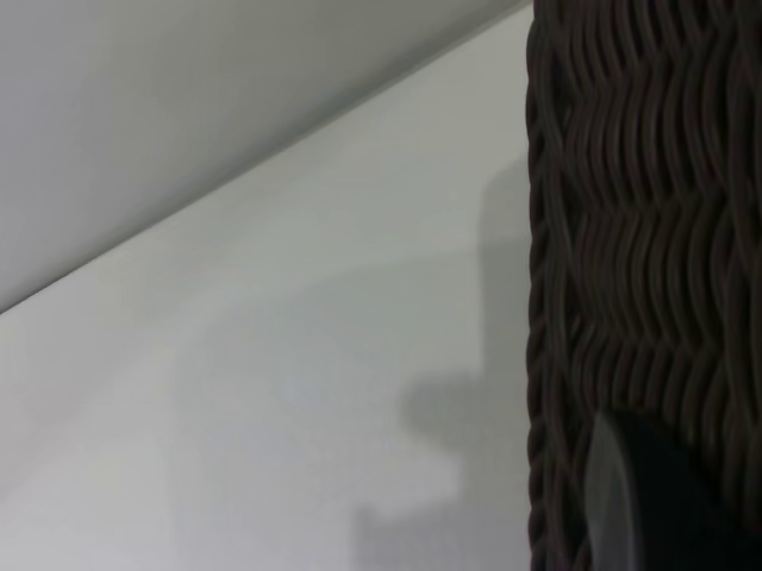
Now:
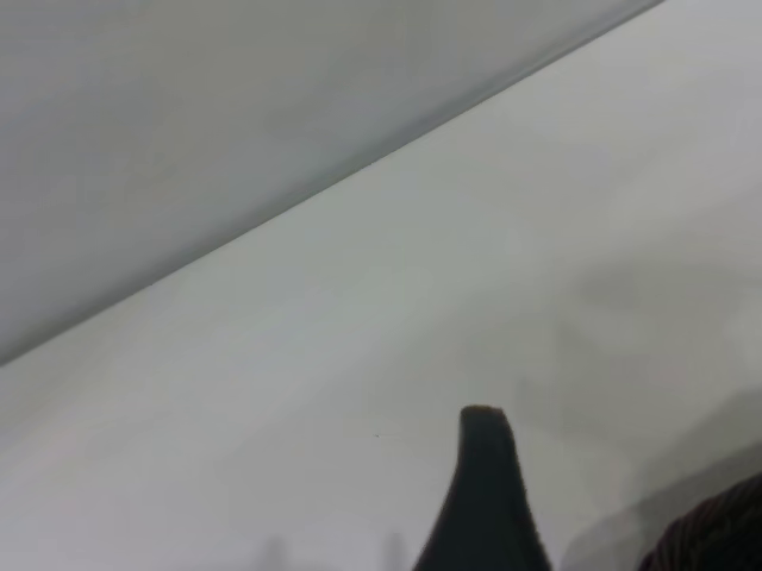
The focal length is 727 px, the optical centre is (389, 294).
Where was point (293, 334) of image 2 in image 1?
[464, 213]
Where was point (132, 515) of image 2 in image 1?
[273, 411]
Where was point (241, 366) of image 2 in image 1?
[398, 250]
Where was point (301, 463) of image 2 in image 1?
[463, 373]
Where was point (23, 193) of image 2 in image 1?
[143, 35]
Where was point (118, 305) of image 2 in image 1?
[269, 170]
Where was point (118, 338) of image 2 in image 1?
[267, 209]
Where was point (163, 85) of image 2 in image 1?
out of view
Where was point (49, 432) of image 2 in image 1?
[195, 311]
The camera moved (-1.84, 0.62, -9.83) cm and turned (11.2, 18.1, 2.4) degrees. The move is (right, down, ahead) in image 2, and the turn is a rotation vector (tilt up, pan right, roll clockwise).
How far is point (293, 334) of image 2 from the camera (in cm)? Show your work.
In image 1: (464, 213)
Lens distortion: small
With the camera's turn undone = (464, 213) rotated by (-11.2, -18.1, -2.4) degrees = (231, 358)
Parallax in x = 231 - 293 = -62 px
Pixels from centre = 231 - 389 = -158 px
Depth = (focal length × move right - pixels from centre × move ahead) / parallax = (727 × (-1.84) - (-158) × (-9.83)) / (-62) = (-1337.68 - 1553.14) / (-62) = -2890.82 / (-62) = 46.6 cm
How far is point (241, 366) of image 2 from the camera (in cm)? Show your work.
In image 1: (398, 250)
Lens distortion: small
With the camera's turn undone = (398, 250) rotated by (-11.2, -18.1, -2.4) degrees = (161, 400)
Parallax in x = 161 - 241 = -80 px
Pixels from centre = 161 - 389 = -228 px
Depth = (focal length × move right - pixels from centre × move ahead) / parallax = (727 × (-1.84) - (-228) × (-9.83)) / (-80) = (-1337.68 - 2241.24) / (-80) = -3578.92 / (-80) = 44.7 cm
